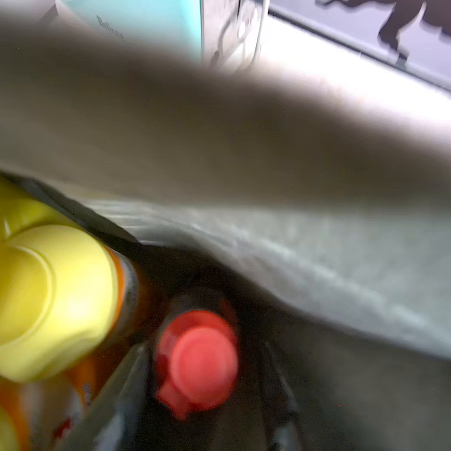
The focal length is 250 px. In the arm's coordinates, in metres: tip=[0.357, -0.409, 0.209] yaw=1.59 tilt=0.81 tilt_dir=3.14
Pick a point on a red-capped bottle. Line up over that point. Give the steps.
Red-capped bottle: pixel (198, 358)
Spot straight below the gripper: (203, 359)
Gap right in the image ≈ -0.002 m
Gap up in the image ≈ 0.003 m
Image right, in the arm's axes = (cos(yaw), sin(yaw)) = (cos(1.59), sin(1.59)) = (-0.019, 1.000)
Image up, in the arm's axes = (-sin(yaw), cos(yaw)) = (-1.000, -0.019)
Move = gap right * image right + gap up * image up = -0.002 * (-0.019, 1.000) + 0.003 * (-1.000, -0.019) = (-0.003, -0.002) m
Target = tip + move = (0.357, -0.409) + (-0.003, -0.002) = (0.354, -0.411) m
Distance to move = sqrt((-0.003)^2 + (-0.002)^2) = 0.004 m
Lined up before the move (within 0.02 m)? 0.004 < 0.02, so yes
